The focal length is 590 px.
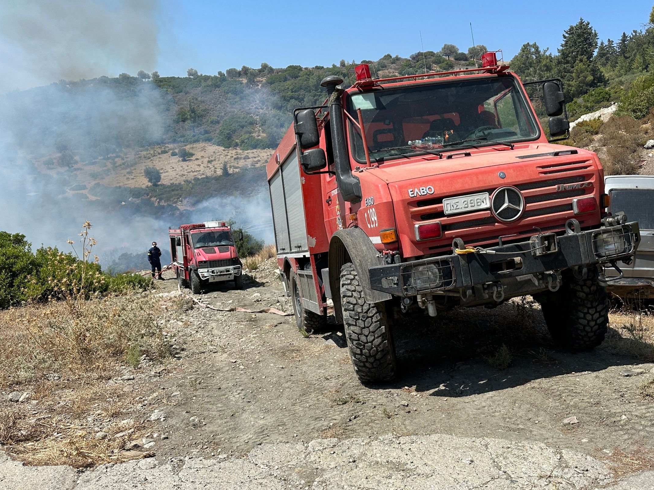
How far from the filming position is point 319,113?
6.53 m

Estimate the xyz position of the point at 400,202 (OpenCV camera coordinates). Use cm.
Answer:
(59, -35, 470)

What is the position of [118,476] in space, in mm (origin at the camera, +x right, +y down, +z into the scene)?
(-1479, 1652, 4253)

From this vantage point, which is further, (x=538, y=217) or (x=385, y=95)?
(x=385, y=95)

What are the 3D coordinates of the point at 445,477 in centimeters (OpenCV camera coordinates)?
(72, 141, 350)

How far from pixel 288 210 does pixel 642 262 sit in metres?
5.16

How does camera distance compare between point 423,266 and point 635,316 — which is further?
point 635,316

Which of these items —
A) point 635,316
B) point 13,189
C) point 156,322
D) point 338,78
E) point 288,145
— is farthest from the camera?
point 13,189

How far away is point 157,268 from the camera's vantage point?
2806 centimetres

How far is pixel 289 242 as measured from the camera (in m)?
9.81

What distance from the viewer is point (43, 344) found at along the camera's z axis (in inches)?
329

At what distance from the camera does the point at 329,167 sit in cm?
633

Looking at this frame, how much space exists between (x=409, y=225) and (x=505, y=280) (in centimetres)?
90

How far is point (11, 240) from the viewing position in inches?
690

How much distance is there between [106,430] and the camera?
5433 mm

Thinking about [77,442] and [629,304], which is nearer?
[77,442]

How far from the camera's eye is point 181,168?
74121 millimetres

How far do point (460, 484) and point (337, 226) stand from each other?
3672 mm

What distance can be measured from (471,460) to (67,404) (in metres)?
4.48

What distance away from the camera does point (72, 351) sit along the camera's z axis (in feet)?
26.6

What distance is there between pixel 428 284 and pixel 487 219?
76 cm

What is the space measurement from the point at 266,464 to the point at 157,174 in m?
70.2

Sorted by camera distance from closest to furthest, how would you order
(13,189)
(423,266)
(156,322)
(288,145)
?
(423,266), (288,145), (156,322), (13,189)
